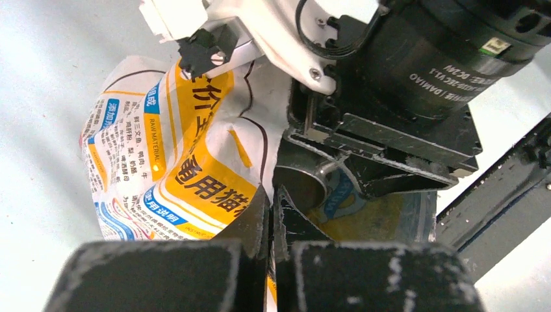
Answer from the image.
please estimate depth for point (420, 91)
[cm] 11.2 cm
Could you estimate how far point (407, 25) is from the camera? [cm] 10.2 cm
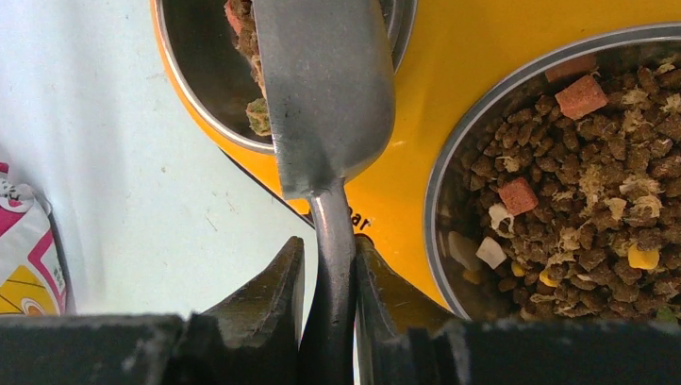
please estimate depth for point (355, 16)
[cm] 11.5 cm
Could you estimate how far point (329, 161) is from the camera? [cm] 12.1 cm
